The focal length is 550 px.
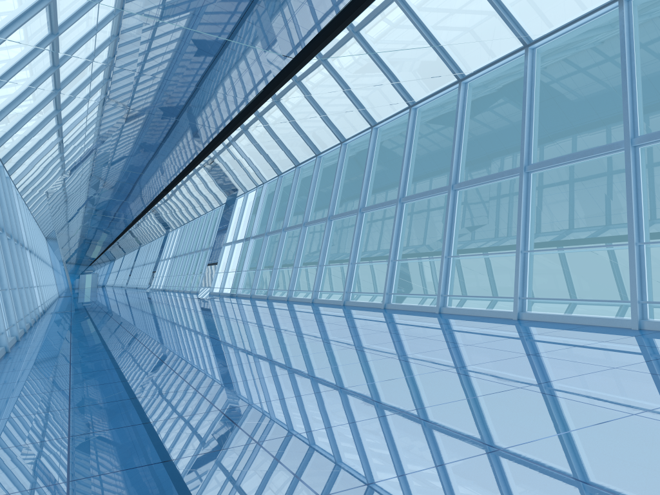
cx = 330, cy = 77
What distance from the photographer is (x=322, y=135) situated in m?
14.3

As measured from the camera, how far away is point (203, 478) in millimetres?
2724

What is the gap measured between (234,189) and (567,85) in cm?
4100

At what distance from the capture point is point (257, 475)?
2705 millimetres

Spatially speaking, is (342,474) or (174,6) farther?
(174,6)

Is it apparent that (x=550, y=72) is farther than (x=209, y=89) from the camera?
Yes

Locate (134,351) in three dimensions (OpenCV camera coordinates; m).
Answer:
(-2.74, 3.84, 7.65)

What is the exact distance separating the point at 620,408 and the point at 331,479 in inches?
76.3

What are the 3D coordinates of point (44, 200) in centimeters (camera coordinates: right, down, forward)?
(-1075, 461, 2052)

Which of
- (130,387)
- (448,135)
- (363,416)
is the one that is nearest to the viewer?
(363,416)

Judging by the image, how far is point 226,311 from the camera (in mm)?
13969

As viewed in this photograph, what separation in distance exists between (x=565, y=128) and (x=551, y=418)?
173 ft

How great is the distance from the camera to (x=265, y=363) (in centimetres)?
588

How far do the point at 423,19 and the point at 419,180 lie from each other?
36.5m

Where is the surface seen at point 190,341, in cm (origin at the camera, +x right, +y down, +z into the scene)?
(-213, 404, 835)

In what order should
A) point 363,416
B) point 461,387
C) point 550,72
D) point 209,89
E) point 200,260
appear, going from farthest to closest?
point 550,72, point 200,260, point 209,89, point 461,387, point 363,416

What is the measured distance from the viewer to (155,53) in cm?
754

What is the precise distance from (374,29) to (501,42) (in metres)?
3.37

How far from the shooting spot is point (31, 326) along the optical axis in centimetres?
1379

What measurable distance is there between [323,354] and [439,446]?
3.52 meters

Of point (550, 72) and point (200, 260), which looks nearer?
point (200, 260)

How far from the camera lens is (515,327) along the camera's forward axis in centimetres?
726

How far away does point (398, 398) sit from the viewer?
157 inches
